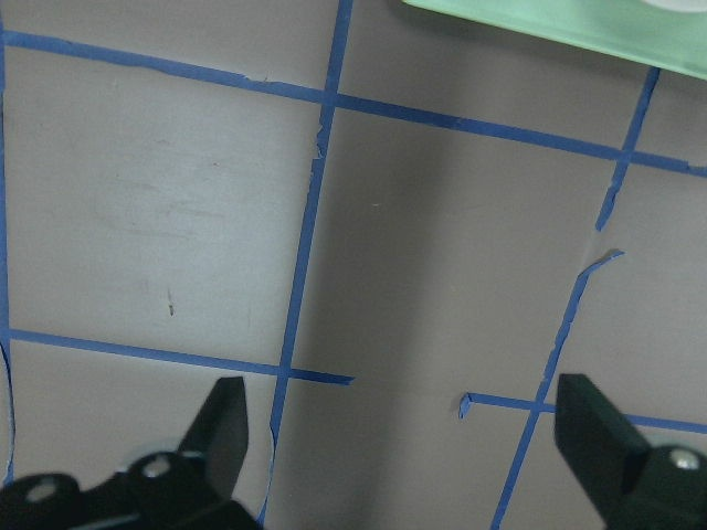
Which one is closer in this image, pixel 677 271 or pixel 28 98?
pixel 28 98

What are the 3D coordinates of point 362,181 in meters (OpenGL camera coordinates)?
(0.000, 0.065, -0.412)

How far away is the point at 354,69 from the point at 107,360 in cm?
32.3

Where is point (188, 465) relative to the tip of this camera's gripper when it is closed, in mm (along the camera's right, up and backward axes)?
(-46, -1, 57)

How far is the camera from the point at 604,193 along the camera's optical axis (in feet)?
1.39

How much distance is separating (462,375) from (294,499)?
209 mm

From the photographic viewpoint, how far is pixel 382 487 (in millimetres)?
511

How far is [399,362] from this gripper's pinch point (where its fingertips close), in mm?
312

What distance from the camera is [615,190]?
42.4 centimetres

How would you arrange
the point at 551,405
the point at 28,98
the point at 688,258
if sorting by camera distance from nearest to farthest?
1. the point at 28,98
2. the point at 688,258
3. the point at 551,405

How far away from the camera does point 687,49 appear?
388mm

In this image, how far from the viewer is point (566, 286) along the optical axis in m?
0.45

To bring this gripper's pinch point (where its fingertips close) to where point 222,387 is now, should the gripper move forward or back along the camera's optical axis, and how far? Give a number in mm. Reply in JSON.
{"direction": "back", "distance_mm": 24}

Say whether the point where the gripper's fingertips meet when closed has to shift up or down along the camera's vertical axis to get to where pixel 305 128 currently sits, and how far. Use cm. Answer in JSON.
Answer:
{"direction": "up", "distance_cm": 14.2}

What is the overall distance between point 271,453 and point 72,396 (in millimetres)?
186

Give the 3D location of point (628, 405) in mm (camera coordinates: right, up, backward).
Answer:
(254, -137, -493)

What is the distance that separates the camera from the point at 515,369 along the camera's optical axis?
1.555 feet

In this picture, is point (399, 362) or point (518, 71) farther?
point (399, 362)

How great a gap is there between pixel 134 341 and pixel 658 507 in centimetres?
44.0

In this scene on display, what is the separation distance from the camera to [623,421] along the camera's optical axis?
11.6 centimetres

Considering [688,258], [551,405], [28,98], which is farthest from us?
[551,405]

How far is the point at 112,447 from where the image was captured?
1.577ft

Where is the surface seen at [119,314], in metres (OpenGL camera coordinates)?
(-0.205, -0.043, -0.437)

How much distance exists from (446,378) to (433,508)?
0.15 meters

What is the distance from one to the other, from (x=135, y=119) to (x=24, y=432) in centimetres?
30.9

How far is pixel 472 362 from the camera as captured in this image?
47.0cm

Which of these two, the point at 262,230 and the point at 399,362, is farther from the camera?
the point at 399,362
